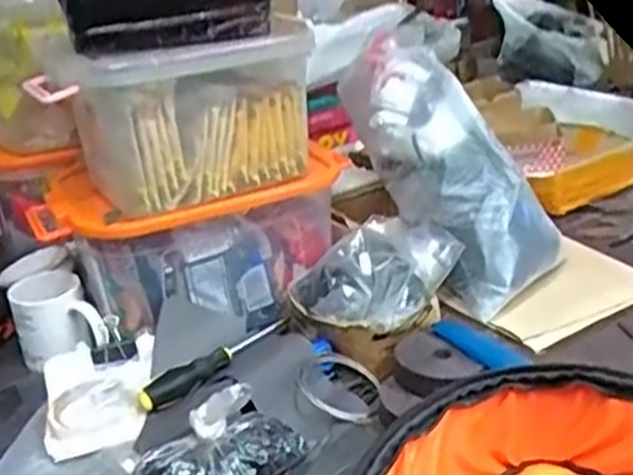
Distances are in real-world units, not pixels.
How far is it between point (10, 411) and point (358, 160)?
587mm

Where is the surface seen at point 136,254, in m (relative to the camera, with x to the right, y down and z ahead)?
(-0.201, 0.018, 0.872)

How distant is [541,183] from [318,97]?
0.348 m

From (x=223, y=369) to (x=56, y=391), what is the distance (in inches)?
7.13

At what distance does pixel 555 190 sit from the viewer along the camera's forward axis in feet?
3.656

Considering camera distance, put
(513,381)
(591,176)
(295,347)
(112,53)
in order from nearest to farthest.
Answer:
(513,381) → (112,53) → (295,347) → (591,176)

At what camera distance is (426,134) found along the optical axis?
0.962m

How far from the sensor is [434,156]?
37.47 inches

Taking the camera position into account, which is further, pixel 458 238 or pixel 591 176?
pixel 591 176

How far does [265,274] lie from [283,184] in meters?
0.113

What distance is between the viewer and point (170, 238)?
864mm

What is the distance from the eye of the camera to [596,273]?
3.113 feet

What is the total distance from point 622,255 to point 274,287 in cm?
47.5

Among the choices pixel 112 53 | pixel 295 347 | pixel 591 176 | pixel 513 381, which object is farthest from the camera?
pixel 591 176

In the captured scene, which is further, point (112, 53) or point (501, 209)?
point (501, 209)

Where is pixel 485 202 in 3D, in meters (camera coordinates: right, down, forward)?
(0.204, -0.042, 0.923)

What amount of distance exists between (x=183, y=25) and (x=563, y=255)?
53.3 cm

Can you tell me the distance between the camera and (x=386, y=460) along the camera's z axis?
1.897 ft

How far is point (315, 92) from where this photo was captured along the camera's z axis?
1123mm

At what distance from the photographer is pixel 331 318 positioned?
33.39 inches

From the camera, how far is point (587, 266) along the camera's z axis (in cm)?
95.7

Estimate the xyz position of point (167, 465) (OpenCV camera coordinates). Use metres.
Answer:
(-0.135, 0.206, 0.703)
